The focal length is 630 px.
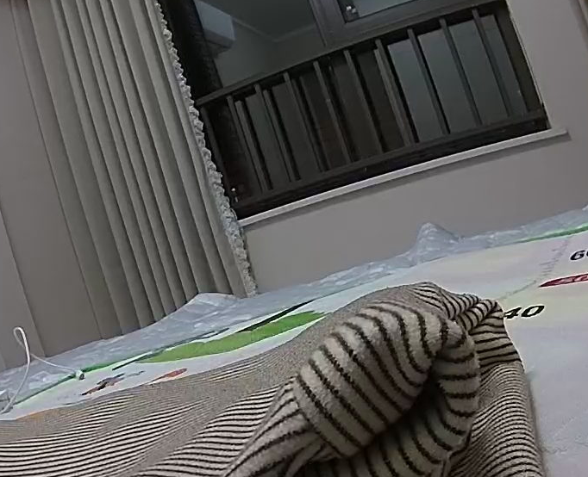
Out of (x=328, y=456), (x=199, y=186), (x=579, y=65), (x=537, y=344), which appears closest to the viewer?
(x=328, y=456)

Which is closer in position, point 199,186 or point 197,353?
point 197,353

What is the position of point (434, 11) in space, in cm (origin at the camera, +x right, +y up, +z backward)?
(52.9, 88.2, -231.3)

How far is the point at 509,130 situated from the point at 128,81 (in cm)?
148.7

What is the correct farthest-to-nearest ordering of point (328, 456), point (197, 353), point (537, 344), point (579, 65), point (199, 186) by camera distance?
1. point (199, 186)
2. point (579, 65)
3. point (197, 353)
4. point (537, 344)
5. point (328, 456)

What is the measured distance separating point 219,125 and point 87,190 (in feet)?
2.009

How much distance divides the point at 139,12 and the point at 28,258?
110.5 cm

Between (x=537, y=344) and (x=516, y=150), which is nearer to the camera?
(x=537, y=344)

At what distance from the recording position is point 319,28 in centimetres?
248.6

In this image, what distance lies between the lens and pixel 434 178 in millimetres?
2284

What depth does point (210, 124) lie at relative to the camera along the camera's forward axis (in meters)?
2.618

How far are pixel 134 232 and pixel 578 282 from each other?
90.06 inches

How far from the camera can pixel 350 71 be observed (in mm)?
2472

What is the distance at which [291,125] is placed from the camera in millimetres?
2564

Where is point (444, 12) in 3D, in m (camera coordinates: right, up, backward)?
(0.562, 0.876, -2.299)

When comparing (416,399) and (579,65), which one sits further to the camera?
(579,65)

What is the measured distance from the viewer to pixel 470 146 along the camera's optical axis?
2303 mm

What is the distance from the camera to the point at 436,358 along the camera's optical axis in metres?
0.112

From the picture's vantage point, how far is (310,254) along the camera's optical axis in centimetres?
244.8

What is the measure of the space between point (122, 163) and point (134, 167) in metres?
0.058

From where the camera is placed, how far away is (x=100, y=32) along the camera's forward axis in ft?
8.445

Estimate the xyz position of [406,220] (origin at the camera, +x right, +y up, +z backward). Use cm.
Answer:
(40.6, 7.0, -231.8)

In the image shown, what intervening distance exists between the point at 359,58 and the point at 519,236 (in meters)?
1.512
